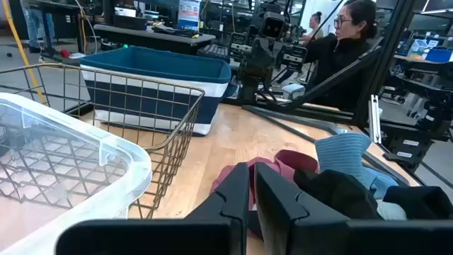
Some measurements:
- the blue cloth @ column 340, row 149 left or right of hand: right
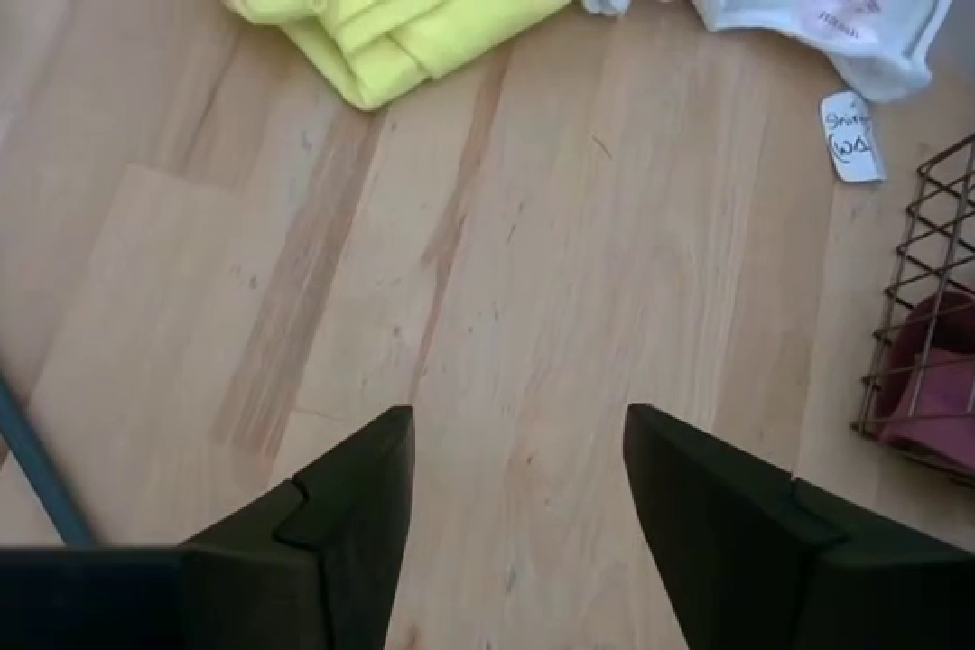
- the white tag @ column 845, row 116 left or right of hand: right
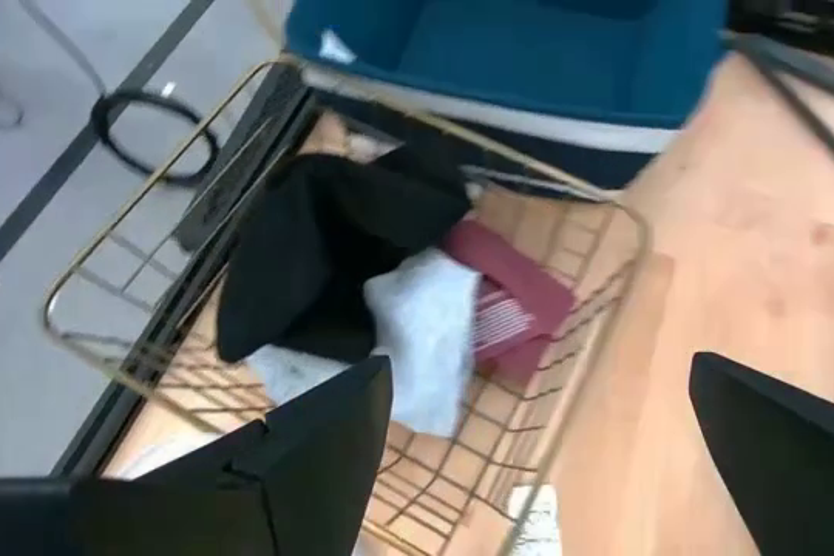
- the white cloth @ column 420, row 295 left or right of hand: left
